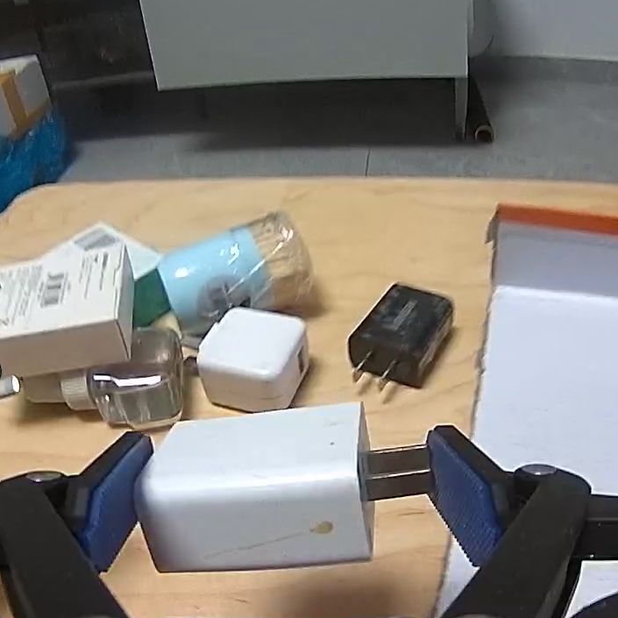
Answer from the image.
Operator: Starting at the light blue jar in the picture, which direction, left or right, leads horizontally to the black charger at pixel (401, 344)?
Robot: Right.
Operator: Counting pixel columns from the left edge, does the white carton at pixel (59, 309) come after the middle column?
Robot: No.
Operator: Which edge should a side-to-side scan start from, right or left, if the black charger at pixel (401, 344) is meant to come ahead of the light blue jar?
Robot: Right.
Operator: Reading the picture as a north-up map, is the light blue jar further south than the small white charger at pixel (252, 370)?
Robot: No.
